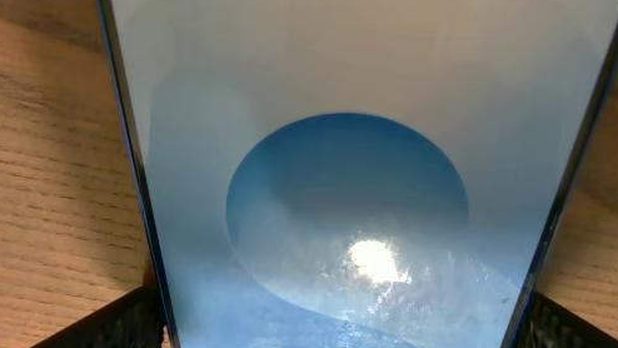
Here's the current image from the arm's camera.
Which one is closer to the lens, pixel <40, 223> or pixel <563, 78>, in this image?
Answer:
pixel <563, 78>
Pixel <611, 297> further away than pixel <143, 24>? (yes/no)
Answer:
yes
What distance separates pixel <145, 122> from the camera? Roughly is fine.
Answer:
69mm
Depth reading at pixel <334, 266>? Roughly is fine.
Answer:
79mm
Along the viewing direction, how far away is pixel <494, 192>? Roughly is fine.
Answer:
69mm
